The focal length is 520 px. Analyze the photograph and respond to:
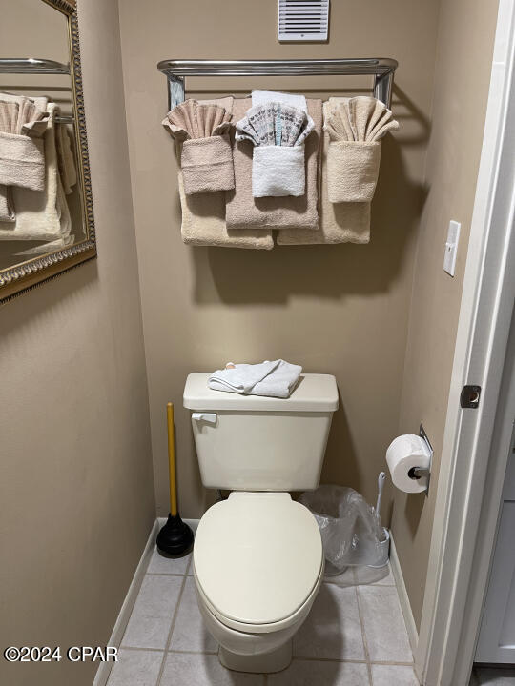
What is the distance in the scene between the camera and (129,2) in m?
1.59

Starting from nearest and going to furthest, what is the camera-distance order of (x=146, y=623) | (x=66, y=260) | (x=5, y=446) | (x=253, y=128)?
(x=5, y=446)
(x=66, y=260)
(x=253, y=128)
(x=146, y=623)

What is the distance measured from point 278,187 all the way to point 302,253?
33 centimetres

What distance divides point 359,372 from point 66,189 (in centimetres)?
117

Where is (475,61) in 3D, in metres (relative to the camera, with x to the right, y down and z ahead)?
(0.52, -0.67, 1.25)

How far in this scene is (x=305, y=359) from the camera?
192 cm

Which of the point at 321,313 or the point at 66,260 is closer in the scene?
the point at 66,260

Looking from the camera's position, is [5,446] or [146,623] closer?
[5,446]

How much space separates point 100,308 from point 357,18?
45.3 inches

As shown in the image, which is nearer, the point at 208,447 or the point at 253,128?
the point at 253,128

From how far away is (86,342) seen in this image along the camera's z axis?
1416 millimetres

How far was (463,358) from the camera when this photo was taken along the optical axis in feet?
4.07

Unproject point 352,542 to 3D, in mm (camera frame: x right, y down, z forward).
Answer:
(363, 765, 2004)

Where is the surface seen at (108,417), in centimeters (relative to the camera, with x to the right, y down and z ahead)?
(-45, 23, 159)

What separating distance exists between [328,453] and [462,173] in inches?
44.9

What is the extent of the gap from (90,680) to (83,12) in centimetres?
180

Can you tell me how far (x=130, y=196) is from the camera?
1.75 meters

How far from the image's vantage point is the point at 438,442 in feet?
4.83

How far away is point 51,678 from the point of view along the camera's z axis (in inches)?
48.0

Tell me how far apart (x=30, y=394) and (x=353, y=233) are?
1.04m

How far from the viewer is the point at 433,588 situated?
4.77ft

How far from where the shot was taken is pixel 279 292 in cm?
184

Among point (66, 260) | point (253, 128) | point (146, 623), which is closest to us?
point (66, 260)
